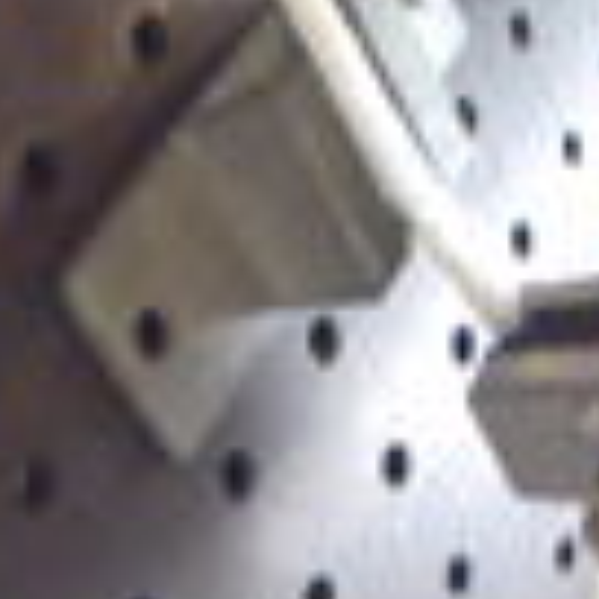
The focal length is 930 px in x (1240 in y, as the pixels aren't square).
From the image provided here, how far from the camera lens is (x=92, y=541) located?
0.14 m

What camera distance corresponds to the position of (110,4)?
5.52 inches

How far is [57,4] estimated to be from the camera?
135 mm

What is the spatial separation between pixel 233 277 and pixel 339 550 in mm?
43

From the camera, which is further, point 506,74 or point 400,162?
point 506,74

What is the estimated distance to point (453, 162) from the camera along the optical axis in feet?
0.47

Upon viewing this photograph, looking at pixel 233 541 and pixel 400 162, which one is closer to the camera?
pixel 400 162

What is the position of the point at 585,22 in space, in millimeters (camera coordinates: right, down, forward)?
(68, -50, 210)

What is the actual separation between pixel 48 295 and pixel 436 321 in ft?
0.26

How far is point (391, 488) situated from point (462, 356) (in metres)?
0.03

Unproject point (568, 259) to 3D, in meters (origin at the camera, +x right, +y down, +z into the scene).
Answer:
(0.060, -0.007, 0.203)

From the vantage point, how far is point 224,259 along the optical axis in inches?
5.79

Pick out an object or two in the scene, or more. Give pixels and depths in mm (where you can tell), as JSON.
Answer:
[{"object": "cable", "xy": [365, 92]}, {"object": "bracket", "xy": [224, 224], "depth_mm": 147}]

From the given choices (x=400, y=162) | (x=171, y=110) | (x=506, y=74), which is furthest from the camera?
(x=506, y=74)

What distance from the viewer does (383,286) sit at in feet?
0.44

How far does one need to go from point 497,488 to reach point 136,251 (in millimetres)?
90

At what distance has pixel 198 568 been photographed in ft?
0.48

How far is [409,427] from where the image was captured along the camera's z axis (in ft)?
0.57
